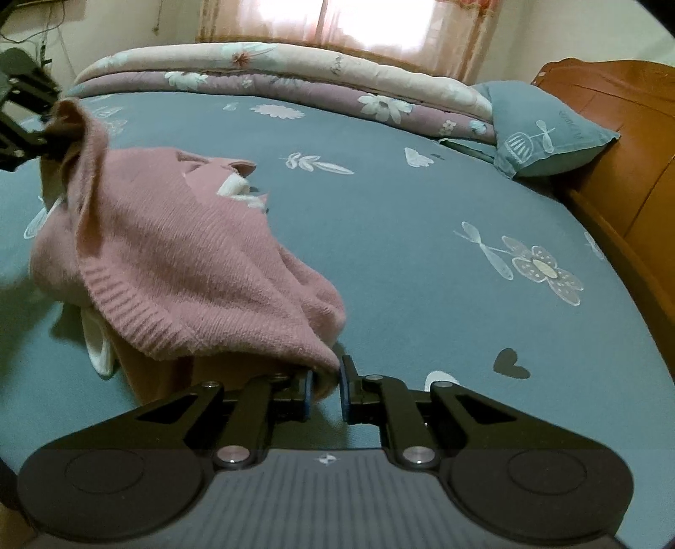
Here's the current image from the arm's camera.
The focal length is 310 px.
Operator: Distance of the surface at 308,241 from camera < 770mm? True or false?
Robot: True.
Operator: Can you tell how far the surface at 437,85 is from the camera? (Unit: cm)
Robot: I'd estimate 80.1cm.
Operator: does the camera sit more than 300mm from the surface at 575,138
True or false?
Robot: True.
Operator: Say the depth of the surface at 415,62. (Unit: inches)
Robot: Approximately 70.6in.
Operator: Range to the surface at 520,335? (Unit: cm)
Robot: The camera is 28.0cm from the surface at 520,335.
